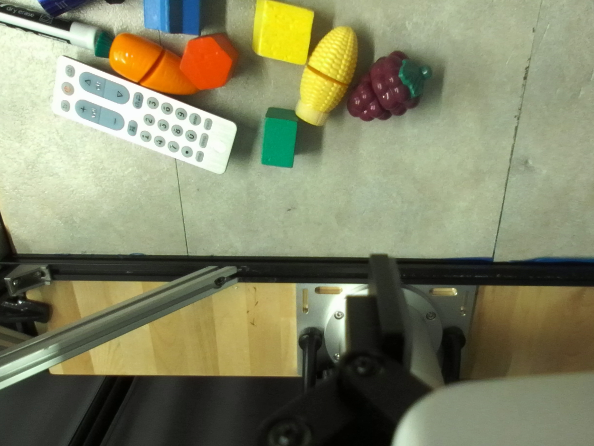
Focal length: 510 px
- In a top-to-bottom list of what's in the photo, would the remote near (105, 102) be placed ahead of the marker near (74, 33)?
- no
- If this image were displayed normally, would the marker near (74, 33) show up on the right or left half?
- left
- If you slide a card upward over the picture from the bottom, which of the remote near (105, 102) or the marker near (74, 33) disappears sooner?
- the remote
